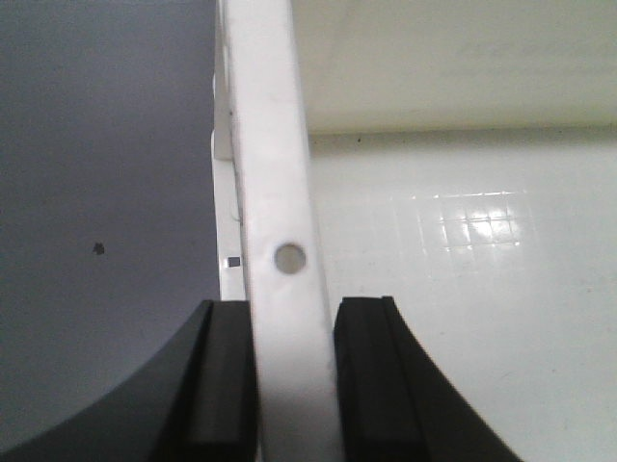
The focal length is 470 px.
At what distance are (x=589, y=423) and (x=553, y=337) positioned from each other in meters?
0.06

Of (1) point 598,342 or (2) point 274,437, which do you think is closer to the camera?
(2) point 274,437

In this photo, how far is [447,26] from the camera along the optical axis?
9.41 inches

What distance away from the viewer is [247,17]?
118 mm

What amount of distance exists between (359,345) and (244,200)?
37mm

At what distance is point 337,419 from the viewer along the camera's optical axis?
0.09 meters

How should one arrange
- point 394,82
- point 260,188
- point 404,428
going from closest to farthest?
point 404,428 → point 260,188 → point 394,82

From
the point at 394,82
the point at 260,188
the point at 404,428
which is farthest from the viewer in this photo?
the point at 394,82

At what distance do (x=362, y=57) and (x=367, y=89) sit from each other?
1.50 inches

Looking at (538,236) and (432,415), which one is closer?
(432,415)

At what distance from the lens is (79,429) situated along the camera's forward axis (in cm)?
6.6

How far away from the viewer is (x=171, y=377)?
8.0 centimetres

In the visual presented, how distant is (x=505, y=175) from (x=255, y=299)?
316 mm

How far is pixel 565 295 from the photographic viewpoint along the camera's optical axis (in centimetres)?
33.7

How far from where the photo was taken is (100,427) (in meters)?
0.07

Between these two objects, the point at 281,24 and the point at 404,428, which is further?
the point at 281,24

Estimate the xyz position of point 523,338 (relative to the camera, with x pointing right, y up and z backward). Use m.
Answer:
(0.151, -0.086, -0.322)

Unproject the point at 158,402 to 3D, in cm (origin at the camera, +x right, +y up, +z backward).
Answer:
(-2.1, -2.9, -7.3)

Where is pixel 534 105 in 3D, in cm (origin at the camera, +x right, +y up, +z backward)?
(16.3, 7.2, -33.0)

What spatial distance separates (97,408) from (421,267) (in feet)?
0.91

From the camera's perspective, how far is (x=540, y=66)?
0.29 meters

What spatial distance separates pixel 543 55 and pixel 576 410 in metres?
0.23

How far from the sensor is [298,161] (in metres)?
0.10
